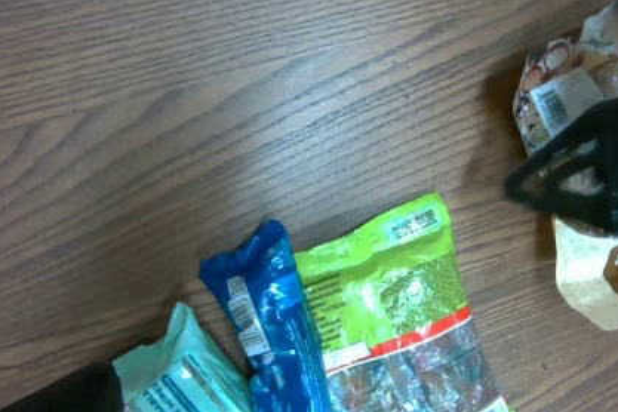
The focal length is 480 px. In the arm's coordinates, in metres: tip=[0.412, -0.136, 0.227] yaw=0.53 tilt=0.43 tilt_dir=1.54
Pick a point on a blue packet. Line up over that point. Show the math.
Blue packet: pixel (249, 276)
Where the gripper would land: (287, 243)
Offset right in the picture ~ -0.023 m
Offset up in the picture ~ -0.018 m
Picture right, in the arm's axes = (cos(yaw), sin(yaw)) = (cos(0.53), sin(0.53)) = (0.863, 0.506)
Picture up, in the arm's axes = (-sin(yaw), cos(yaw)) = (-0.506, 0.863)
Move = offset right * picture right + offset up * picture up = -0.023 * (0.863, 0.506) + (-0.018) * (-0.506, 0.863) = (-0.011, -0.027) m
Goal = tip + move = (0.412, -0.136) + (-0.011, -0.027) = (0.401, -0.163) m
Distance to move = sqrt((-0.011)**2 + (-0.027)**2) = 0.029 m
Lined up to begin with (within 0.02 m)? 0.029 >= 0.02, so no
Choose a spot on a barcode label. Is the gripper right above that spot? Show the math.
Barcode label: pixel (420, 223)
Where the gripper would land: (287, 243)
Offset right in the picture ~ 0.091 m
Offset up in the picture ~ 0.009 m
Picture right, in the arm's axes = (cos(yaw), sin(yaw)) = (cos(0.53), sin(0.53)) = (0.863, 0.506)
Picture up, in the arm's axes = (-sin(yaw), cos(yaw)) = (-0.506, 0.863)
Move = offset right * picture right + offset up * picture up = 0.091 * (0.863, 0.506) + 0.009 * (-0.506, 0.863) = (0.074, 0.054) m
Goal = tip + move = (0.412, -0.136) + (0.074, 0.054) = (0.486, -0.082) m
Distance to move = sqrt(0.074**2 + 0.054**2) = 0.092 m
Lined up (within 0.02 m)? 0.092 >= 0.02, so no
